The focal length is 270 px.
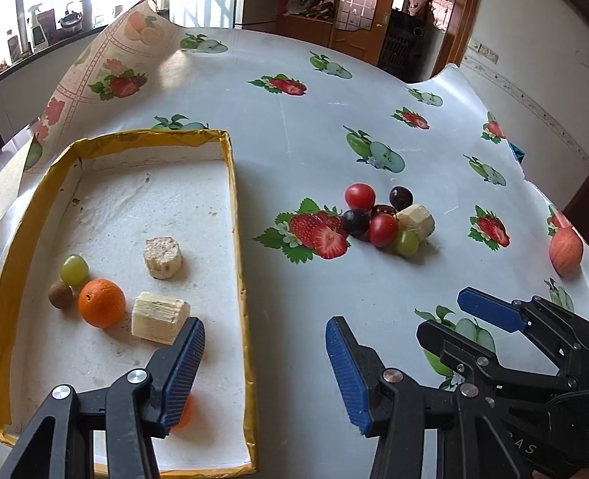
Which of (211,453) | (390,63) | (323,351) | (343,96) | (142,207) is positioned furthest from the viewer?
(390,63)

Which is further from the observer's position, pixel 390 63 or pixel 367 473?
pixel 390 63

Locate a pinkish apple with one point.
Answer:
(565, 252)

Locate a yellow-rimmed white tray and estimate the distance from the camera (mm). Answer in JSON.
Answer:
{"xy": [208, 220], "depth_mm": 221}

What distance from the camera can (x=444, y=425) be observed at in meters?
0.062

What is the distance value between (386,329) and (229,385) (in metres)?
0.120

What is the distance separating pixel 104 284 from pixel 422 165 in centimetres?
38.8

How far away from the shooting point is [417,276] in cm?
22.8

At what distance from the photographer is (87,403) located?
5.5cm

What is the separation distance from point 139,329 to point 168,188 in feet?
0.480

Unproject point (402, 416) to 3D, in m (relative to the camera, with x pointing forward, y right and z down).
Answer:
(0.060, 0.031, 0.048)

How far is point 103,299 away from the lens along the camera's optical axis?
137 millimetres

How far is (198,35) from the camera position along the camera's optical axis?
377mm

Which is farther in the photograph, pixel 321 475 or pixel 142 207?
pixel 142 207

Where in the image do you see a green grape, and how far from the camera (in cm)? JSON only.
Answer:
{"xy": [74, 270], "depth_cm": 15.3}

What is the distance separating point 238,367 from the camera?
6.04 inches

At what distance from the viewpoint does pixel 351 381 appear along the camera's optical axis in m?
0.082

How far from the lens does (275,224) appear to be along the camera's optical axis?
0.778ft

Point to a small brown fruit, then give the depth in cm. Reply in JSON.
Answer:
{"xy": [60, 294], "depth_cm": 13.9}

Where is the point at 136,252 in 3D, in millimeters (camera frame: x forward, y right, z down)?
(191, -125, 9)

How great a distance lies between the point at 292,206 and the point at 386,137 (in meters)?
0.211
